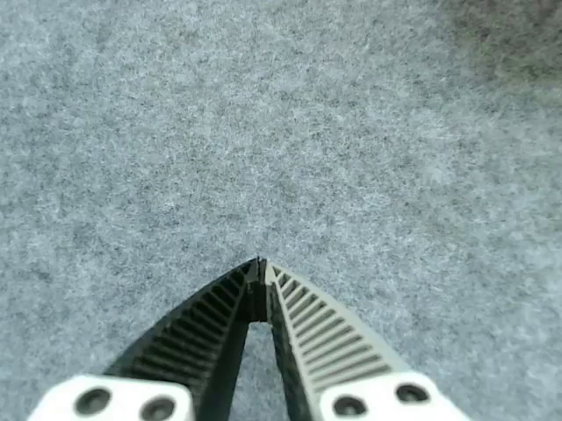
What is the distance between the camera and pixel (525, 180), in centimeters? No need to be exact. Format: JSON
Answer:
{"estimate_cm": 13}
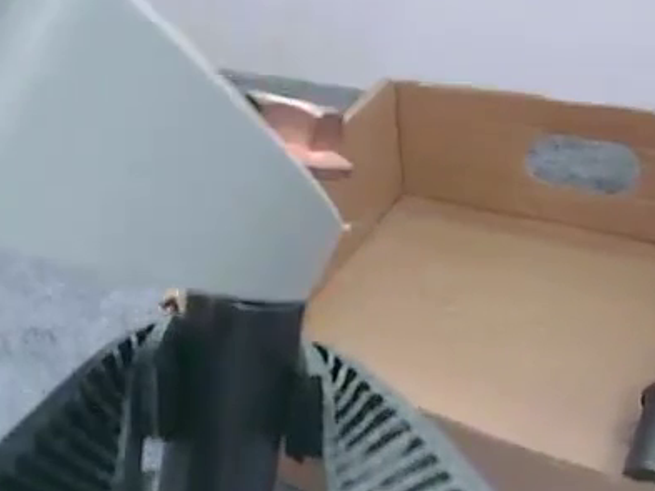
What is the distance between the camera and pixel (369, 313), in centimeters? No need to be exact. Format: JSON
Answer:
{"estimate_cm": 32}
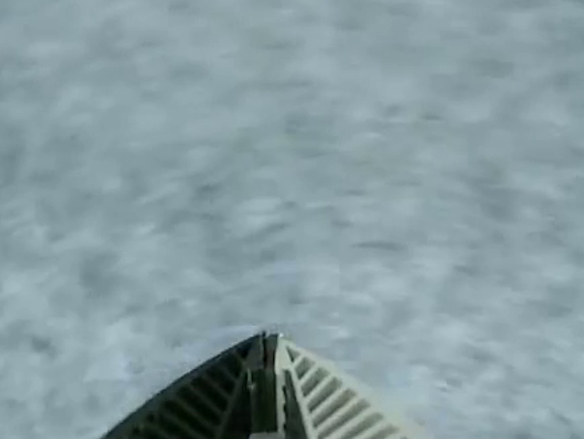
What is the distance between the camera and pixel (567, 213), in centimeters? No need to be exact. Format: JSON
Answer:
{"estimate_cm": 11}
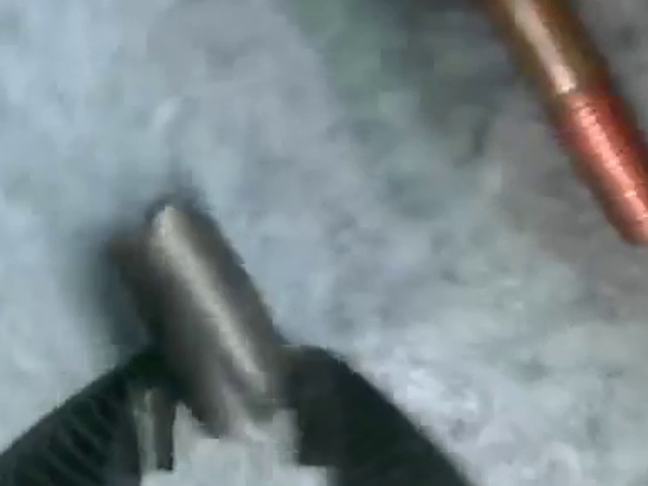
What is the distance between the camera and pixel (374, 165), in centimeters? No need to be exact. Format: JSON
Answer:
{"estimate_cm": 12}
